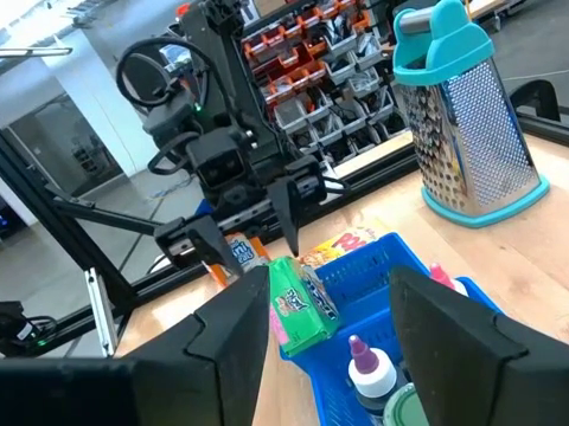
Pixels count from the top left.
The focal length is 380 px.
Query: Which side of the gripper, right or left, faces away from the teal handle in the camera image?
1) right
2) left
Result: 2)
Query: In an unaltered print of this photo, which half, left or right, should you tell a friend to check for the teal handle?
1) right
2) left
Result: 1)
